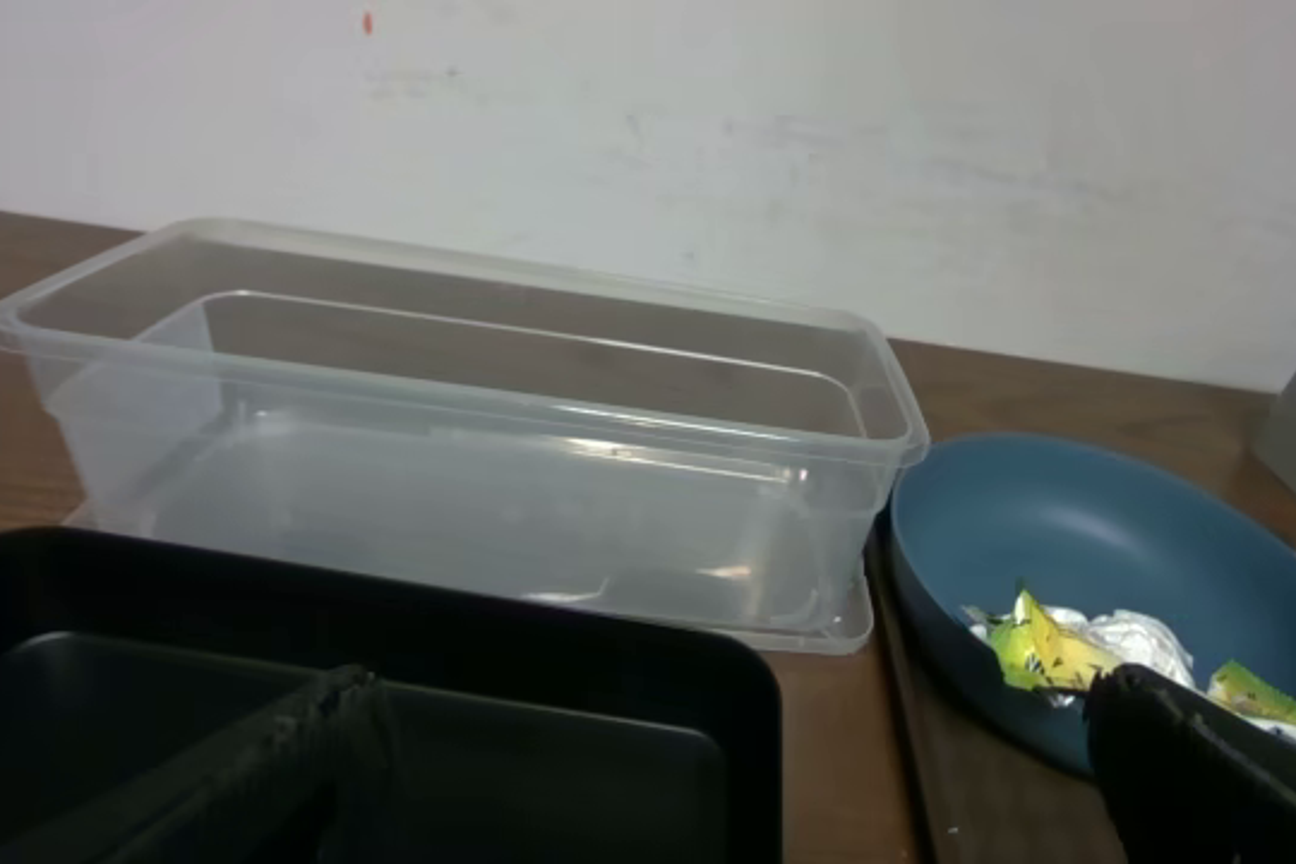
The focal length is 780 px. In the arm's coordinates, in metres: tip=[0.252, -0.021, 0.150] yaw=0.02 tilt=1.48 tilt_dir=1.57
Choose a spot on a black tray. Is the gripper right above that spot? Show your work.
Black tray: pixel (591, 721)
Spot straight below the gripper: below the image
Error right in the image: about -0.022 m
Error up in the image: about 0.121 m
Image right, in the arm's axes = (cos(yaw), sin(yaw)) = (cos(0.02), sin(0.02)) = (1.000, 0.020)
Image up, in the arm's axes = (-sin(yaw), cos(yaw)) = (-0.020, 1.000)
Move = error right * image right + error up * image up = -0.022 * (1.000, 0.020) + 0.121 * (-0.020, 1.000) = (-0.024, 0.121) m
Target = tip + move = (0.252, -0.021) + (-0.024, 0.121) = (0.228, 0.100) m
Distance to move = sqrt((-0.024)^2 + 0.121^2) = 0.123 m
Lined up (within 0.02 m)? 0.123 >= 0.02, so no
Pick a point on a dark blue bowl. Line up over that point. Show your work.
Dark blue bowl: pixel (1038, 512)
Spot straight below the gripper: below the image
Error right in the image: about 0.189 m
Error up in the image: about 0.269 m
Image right, in the arm's axes = (cos(yaw), sin(yaw)) = (cos(0.02), sin(0.02)) = (1.000, 0.020)
Image up, in the arm's axes = (-sin(yaw), cos(yaw)) = (-0.020, 1.000)
Move = error right * image right + error up * image up = 0.189 * (1.000, 0.020) + 0.269 * (-0.020, 1.000) = (0.184, 0.273) m
Target = tip + move = (0.252, -0.021) + (0.184, 0.273) = (0.436, 0.252) m
Distance to move = sqrt(0.184^2 + 0.273^2) = 0.329 m
Lined up already (within 0.02 m)? 0.329 >= 0.02, so no
